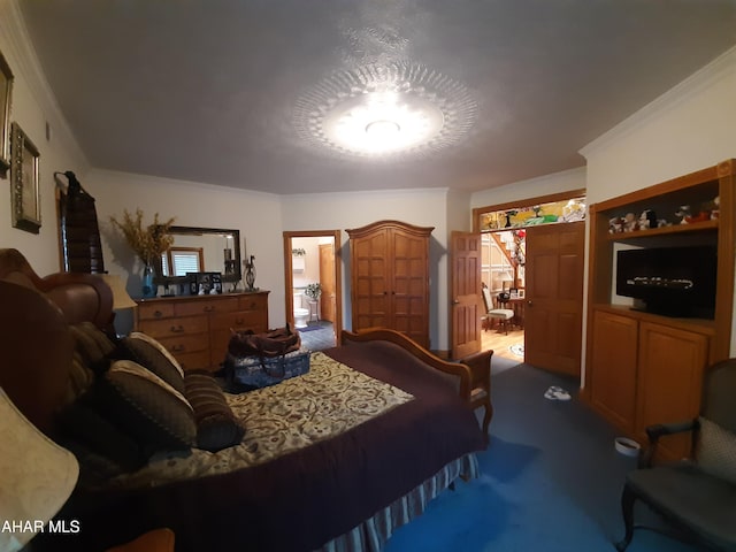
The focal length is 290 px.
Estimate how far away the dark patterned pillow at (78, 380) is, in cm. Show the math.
Opposite edges: (76, 352), (70, 404)
Real span ≈ 20.3 cm
Span in pixels = √((76 − 70)² + (404 − 352)²) = 52 px
Depth = focal length × real span ÷ span in pixels = 290 × 20.3 ÷ 52 = 113.2 cm
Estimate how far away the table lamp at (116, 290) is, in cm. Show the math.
Opposite edges: (110, 274), (123, 309)
Real span ≈ 28.0 cm
Span in pixels = √((123 − 110)² + (309 − 274)²) = 37 px
Depth = focal length × real span ÷ span in pixels = 290 × 28.0 ÷ 37 = 219.5 cm
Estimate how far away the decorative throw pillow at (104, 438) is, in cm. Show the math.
Opposite edges: (65, 407), (138, 469)
Real span ≈ 32.0 cm
Span in pixels = √((138 − 65)² + (469 − 407)²) = 96 px
Depth = focal length × real span ÷ span in pixels = 290 × 32.0 ÷ 96 = 96.7 cm
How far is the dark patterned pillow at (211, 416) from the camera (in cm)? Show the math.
Opposite edges: (196, 372), (215, 452)
Real span ≈ 36.0 cm
Span in pixels = √((215 − 196)² + (452 − 372)²) = 82 px
Depth = focal length × real span ÷ span in pixels = 290 × 36.0 ÷ 82 = 127.3 cm
